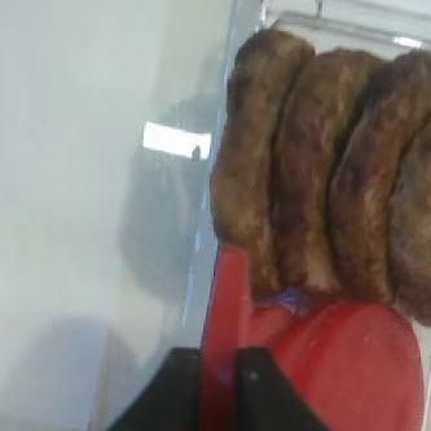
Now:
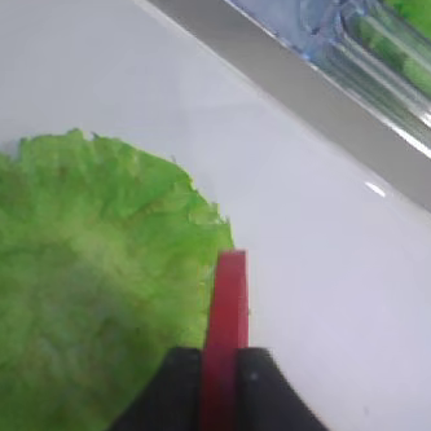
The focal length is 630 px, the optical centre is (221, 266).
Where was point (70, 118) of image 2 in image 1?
out of view
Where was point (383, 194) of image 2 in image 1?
out of view
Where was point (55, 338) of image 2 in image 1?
out of view
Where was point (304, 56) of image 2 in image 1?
out of view
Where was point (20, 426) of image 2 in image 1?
out of view
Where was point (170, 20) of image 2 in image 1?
out of view
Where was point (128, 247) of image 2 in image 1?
out of view
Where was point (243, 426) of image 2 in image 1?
on the gripper
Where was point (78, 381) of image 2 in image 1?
out of view
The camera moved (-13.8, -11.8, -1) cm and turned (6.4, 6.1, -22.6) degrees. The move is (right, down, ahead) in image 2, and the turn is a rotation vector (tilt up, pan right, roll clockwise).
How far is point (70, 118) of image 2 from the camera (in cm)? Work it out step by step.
Same point in image 1: out of view, so can't triangulate
Depth by eye ≈ 24.4 cm
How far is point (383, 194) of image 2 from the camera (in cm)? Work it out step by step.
Same point in image 1: out of view, so can't triangulate
Depth by eye ≈ 27.6 cm
